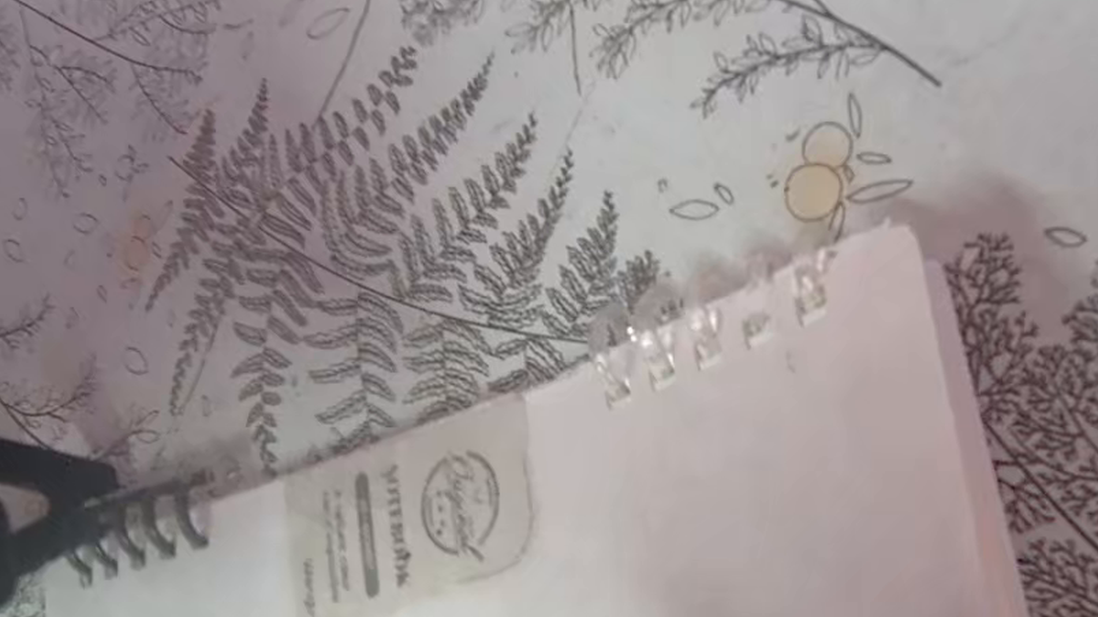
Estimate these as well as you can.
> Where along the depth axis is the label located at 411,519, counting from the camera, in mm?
184 mm
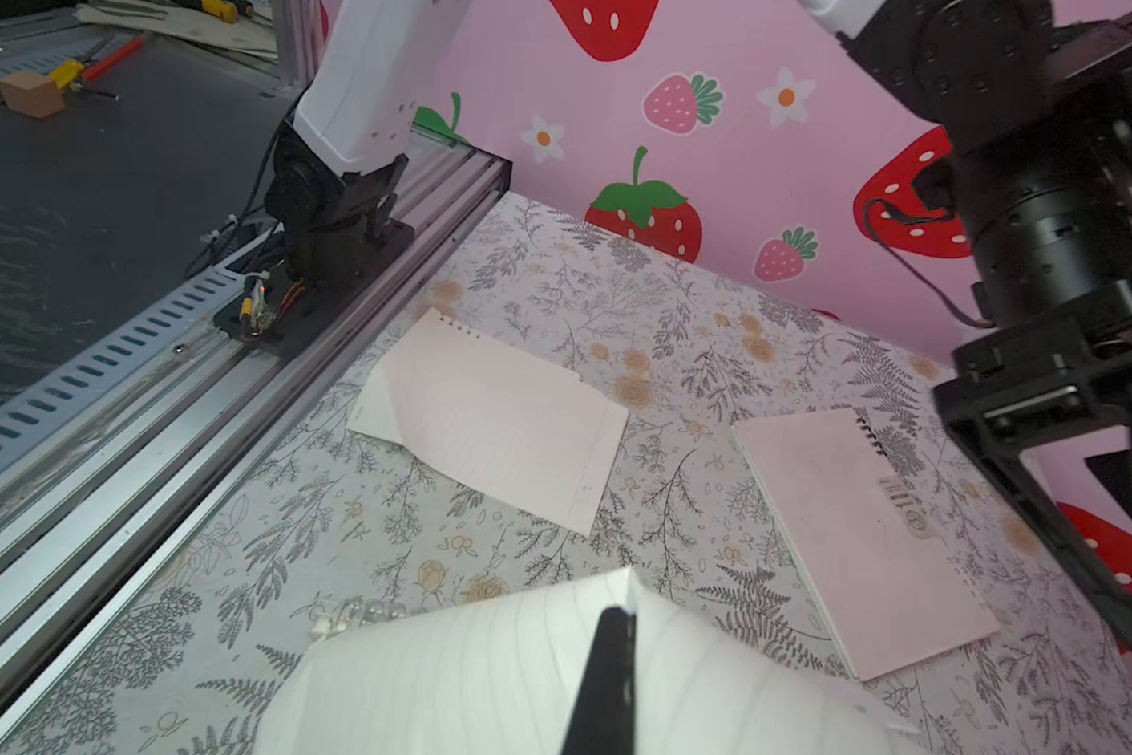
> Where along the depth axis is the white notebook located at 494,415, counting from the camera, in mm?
459 mm
